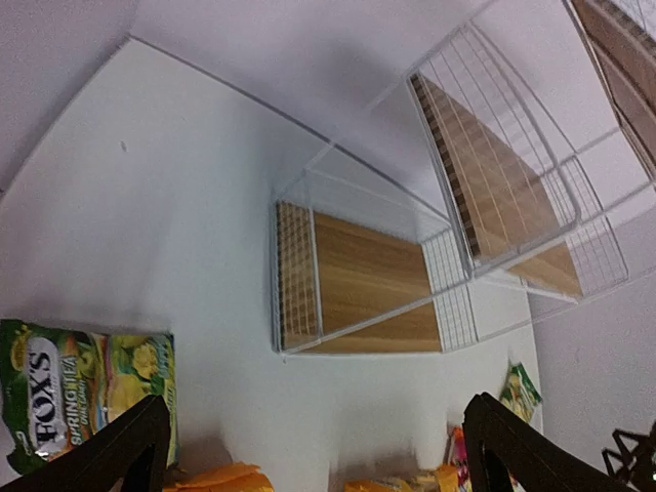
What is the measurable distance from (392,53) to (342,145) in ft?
0.65

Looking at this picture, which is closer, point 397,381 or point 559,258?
point 559,258

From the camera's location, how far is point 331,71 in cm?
49.6

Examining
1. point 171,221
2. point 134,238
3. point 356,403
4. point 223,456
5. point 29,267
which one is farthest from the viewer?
point 356,403

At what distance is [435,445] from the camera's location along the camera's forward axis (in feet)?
1.46

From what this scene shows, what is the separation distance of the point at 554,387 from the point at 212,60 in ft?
3.52

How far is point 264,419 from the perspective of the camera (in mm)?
325

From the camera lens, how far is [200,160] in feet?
1.35

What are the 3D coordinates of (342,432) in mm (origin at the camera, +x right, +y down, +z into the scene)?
(29, 227, 370)

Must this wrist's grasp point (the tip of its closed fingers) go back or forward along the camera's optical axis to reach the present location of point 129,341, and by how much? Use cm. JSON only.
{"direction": "forward", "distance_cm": 16.9}

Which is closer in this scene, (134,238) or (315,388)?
(134,238)

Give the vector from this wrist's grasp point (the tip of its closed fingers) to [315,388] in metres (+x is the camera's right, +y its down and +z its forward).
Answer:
(-0.003, 0.118, 0.282)

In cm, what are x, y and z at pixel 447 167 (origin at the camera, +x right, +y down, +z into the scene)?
(9.3, -5.2, 23.5)

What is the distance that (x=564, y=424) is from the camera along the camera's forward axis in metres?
0.65

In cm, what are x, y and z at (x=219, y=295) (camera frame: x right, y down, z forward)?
(-10.4, 5.9, 35.7)

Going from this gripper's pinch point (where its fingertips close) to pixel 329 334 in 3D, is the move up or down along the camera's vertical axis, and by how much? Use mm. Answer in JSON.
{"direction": "down", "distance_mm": 40}

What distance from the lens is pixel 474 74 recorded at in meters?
0.47

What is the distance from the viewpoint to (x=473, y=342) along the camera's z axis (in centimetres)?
60.0

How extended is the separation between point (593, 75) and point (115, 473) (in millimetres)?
699

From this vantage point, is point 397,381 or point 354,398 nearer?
point 354,398

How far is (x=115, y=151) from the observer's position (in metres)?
0.34

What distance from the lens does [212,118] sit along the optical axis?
1.477 ft

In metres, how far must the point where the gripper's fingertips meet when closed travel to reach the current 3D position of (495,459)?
0.05

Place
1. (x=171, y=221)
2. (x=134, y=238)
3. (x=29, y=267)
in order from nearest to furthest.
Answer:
(x=29, y=267) → (x=134, y=238) → (x=171, y=221)

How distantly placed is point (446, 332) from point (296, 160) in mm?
382

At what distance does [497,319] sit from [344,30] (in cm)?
66.2

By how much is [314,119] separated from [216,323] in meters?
0.39
